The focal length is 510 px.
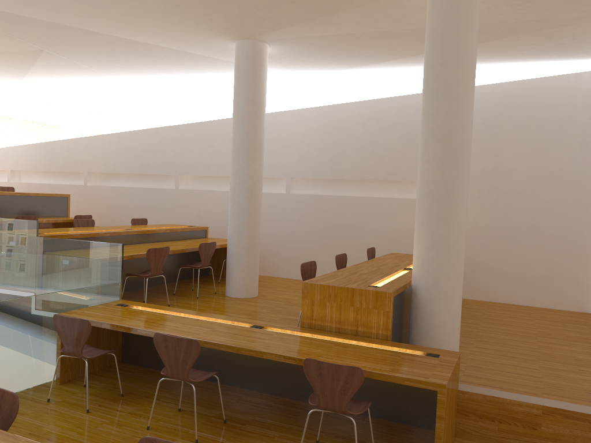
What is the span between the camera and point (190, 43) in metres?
6.90

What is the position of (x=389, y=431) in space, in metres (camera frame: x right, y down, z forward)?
(0.69, 1.53, 3.74)

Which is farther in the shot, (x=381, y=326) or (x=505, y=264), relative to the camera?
(x=505, y=264)

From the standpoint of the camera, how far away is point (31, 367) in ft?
13.8

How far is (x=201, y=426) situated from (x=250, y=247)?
10.1 feet

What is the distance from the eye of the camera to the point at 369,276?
472 centimetres

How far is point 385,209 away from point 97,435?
5.24 m

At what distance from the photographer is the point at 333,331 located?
13.6 feet

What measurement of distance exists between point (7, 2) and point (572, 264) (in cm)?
770

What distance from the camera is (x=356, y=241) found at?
25.8 ft

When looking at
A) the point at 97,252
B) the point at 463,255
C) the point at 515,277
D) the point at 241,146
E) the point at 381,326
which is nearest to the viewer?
the point at 381,326

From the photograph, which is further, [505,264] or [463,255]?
[505,264]

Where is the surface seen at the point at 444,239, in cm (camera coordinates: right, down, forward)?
(122, 14, 420)

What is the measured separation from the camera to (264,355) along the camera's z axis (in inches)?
139

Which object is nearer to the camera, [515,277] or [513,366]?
[513,366]

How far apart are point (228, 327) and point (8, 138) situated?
30.8 feet

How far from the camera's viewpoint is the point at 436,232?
4218 millimetres

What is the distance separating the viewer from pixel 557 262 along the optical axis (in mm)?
6747

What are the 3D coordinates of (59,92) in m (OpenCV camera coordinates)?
(-4.78, -2.61, 10.38)

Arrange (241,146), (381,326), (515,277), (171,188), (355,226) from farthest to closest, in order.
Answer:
(171,188)
(355,226)
(515,277)
(241,146)
(381,326)

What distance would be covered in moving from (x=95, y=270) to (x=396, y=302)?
299cm

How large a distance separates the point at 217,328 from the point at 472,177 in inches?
181

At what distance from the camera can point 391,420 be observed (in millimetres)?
3916
